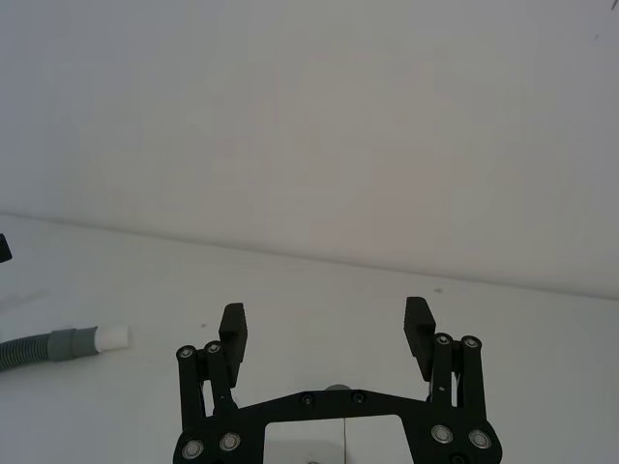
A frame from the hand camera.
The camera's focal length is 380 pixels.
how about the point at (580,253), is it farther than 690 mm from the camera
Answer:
No
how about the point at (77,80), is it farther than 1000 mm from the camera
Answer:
No
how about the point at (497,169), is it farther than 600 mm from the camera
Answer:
No
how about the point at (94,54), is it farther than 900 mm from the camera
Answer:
No
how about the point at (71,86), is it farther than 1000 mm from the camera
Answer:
No
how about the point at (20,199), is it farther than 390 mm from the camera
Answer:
Yes
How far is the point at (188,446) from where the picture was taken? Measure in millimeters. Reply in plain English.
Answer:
The camera is separated from the point at (188,446) by 100 mm.
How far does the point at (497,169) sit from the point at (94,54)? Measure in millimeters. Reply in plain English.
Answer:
A string stretched from the point at (94,54) to the point at (497,169) would measure 487 mm.
